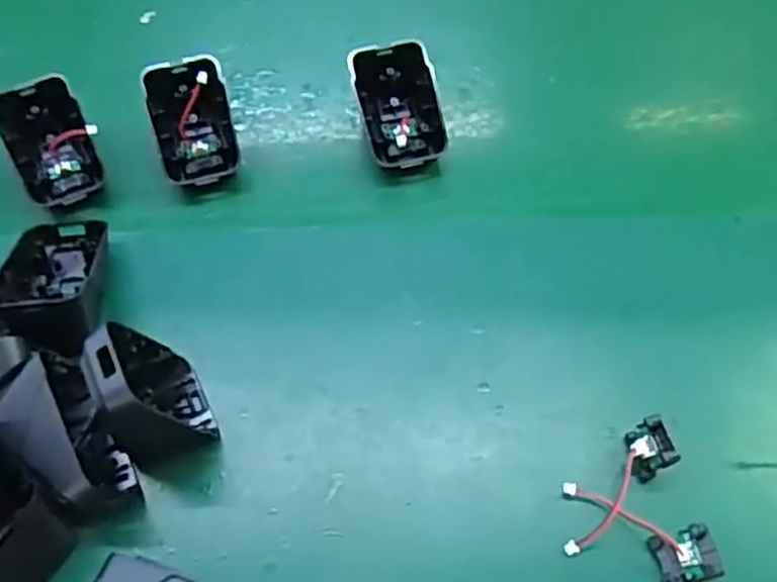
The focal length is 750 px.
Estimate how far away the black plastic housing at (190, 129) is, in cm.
41.3
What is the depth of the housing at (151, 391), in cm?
31.2
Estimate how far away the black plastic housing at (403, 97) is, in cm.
41.7
